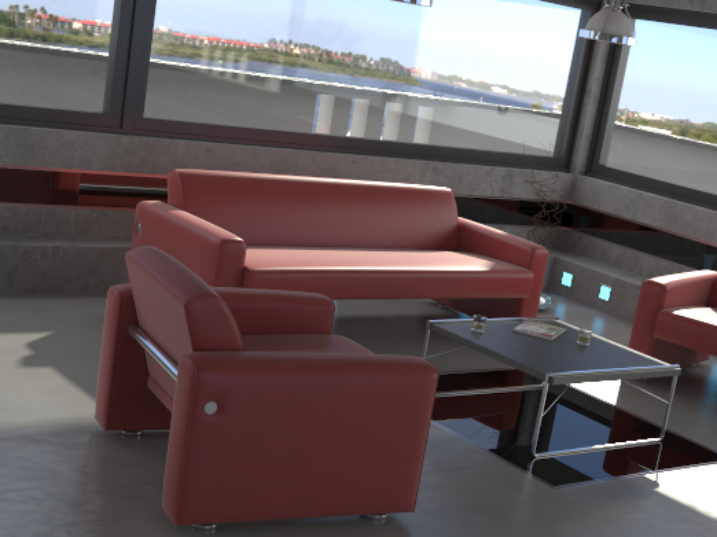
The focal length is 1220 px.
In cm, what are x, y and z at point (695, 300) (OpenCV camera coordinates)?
(225, 21, 801)

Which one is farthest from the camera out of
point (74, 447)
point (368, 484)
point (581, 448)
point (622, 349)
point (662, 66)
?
point (662, 66)

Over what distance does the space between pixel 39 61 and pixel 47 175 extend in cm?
70

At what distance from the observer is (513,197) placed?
10212 mm

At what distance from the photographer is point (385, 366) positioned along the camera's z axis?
4.72m

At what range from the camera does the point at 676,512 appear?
5.50m

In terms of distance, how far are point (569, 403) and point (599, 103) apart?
4223 mm

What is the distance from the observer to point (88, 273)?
25.4 ft

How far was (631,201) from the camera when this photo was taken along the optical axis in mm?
10076

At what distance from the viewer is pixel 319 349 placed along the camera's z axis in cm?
536

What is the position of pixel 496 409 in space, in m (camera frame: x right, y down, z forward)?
(0.76, 0.78, 6.67)

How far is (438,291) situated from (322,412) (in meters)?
3.14

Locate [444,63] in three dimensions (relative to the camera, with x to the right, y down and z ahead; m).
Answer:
(0.68, -1.60, 9.61)

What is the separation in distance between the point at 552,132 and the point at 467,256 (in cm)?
258

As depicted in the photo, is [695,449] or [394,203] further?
[394,203]

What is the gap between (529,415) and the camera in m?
6.66

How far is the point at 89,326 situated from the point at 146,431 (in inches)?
67.0

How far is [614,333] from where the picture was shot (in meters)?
9.07

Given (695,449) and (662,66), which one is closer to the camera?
(695,449)

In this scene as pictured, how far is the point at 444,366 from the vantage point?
24.3 ft

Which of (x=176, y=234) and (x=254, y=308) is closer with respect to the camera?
(x=254, y=308)

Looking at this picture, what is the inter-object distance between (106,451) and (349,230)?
3280mm

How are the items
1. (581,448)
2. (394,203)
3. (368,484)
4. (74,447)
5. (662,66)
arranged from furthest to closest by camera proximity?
(662,66) > (394,203) > (581,448) > (74,447) > (368,484)
